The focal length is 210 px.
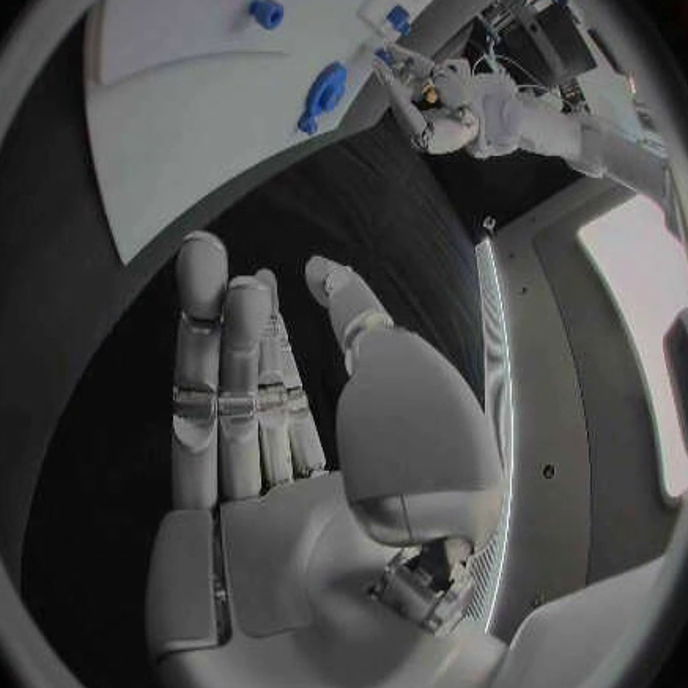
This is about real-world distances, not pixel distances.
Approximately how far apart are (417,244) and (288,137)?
146.7 cm

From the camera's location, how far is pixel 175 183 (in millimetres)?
115

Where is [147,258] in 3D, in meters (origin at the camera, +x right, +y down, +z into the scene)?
(-0.192, -0.070, 0.148)

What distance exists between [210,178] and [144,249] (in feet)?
0.277

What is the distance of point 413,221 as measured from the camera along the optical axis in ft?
5.074

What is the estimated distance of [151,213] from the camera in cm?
10.8

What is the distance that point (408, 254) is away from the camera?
1.353m

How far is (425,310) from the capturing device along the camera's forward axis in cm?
133.4

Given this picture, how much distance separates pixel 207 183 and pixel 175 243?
71 mm

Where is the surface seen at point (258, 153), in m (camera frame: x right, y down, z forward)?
(-0.092, -0.173, 0.192)

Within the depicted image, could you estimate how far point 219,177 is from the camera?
163 millimetres

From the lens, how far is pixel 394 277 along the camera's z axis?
117.6 centimetres

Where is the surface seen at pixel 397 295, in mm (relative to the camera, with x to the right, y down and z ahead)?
(298, -217, 1157)

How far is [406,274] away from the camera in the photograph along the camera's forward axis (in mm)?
1279

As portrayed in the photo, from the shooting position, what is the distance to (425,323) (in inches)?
51.24
